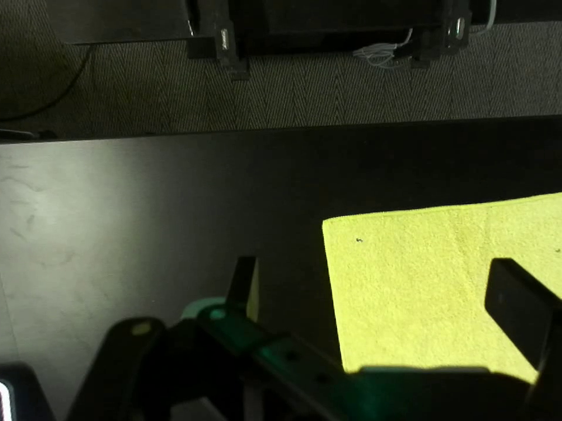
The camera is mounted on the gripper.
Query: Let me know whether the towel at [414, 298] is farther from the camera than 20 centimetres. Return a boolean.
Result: true
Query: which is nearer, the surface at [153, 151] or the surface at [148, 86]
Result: The surface at [153, 151] is the nearer one.
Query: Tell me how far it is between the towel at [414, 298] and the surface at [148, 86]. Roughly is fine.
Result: Approximately 112 centimetres.
